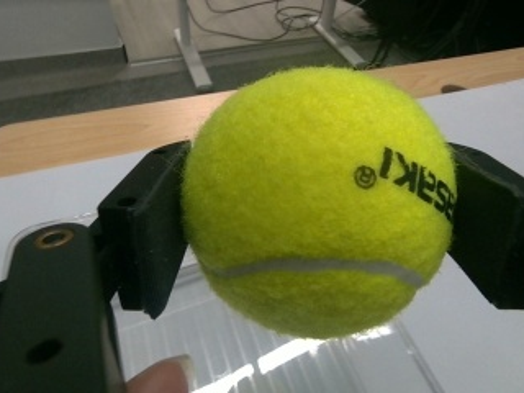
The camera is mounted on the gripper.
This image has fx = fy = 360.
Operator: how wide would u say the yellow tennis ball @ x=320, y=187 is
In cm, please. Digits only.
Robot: 6.9
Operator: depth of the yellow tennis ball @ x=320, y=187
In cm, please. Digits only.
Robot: 7.5
